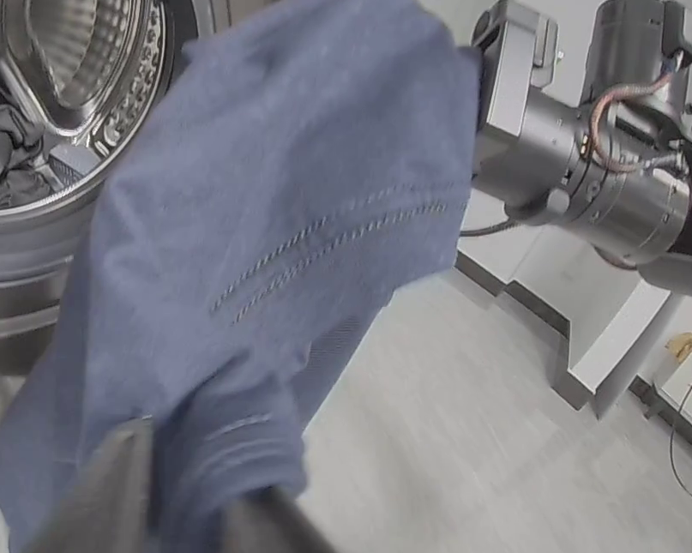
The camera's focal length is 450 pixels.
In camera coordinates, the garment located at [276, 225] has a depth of 122 millimetres.
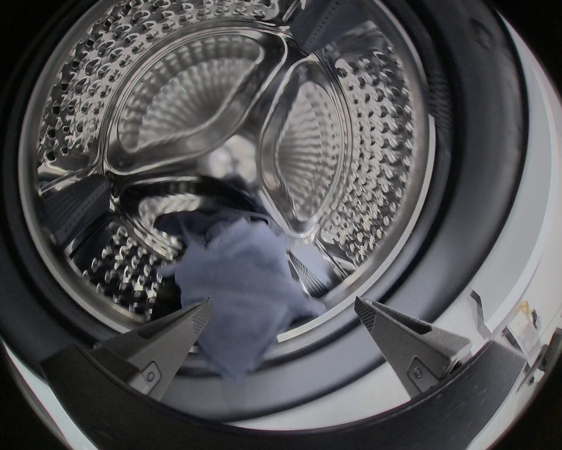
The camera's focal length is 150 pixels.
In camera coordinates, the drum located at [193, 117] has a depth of 189 millimetres.
